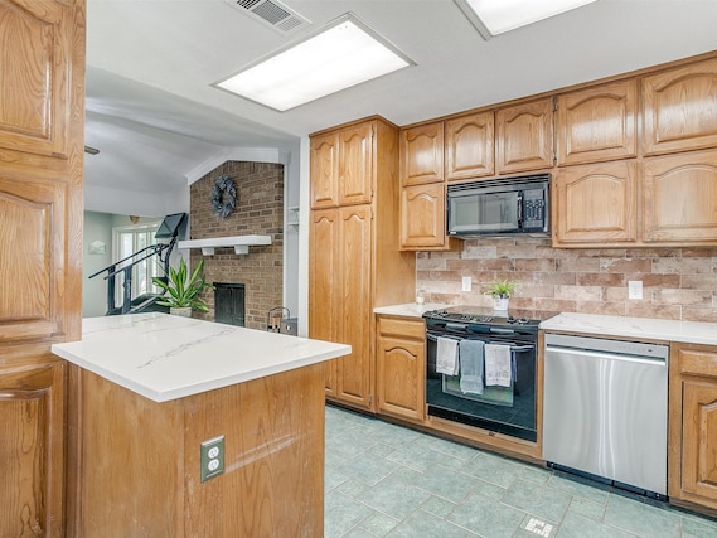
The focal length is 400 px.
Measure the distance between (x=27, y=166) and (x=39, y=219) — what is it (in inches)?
7.9

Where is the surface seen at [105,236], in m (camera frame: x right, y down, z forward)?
(-5.47, -0.71, 9.01)

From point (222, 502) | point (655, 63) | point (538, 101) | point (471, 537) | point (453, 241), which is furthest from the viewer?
point (453, 241)

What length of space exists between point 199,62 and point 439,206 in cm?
192

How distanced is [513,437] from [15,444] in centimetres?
249

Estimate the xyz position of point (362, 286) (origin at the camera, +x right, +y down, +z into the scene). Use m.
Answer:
(0.04, 0.14, 3.32)

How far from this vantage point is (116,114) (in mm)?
3906

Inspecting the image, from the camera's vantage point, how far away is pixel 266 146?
486 cm

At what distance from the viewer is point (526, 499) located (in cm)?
210

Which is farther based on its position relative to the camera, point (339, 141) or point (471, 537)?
point (339, 141)

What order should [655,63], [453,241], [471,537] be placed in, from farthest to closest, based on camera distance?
[453,241], [655,63], [471,537]

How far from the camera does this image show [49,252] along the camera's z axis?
1649mm

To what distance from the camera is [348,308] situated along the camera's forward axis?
3.42m

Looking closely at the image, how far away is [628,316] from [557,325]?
0.67 m

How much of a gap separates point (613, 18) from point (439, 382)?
91.4 inches

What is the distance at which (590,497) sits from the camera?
6.92ft

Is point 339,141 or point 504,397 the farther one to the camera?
point 339,141

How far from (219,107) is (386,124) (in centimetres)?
132

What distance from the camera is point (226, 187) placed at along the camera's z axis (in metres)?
5.62

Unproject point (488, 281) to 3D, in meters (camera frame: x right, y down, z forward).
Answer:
(1.08, 0.10, 3.29)

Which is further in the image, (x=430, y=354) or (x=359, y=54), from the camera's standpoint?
(x=430, y=354)

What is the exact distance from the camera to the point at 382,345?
3.23 m

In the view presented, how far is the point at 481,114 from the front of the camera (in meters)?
2.98
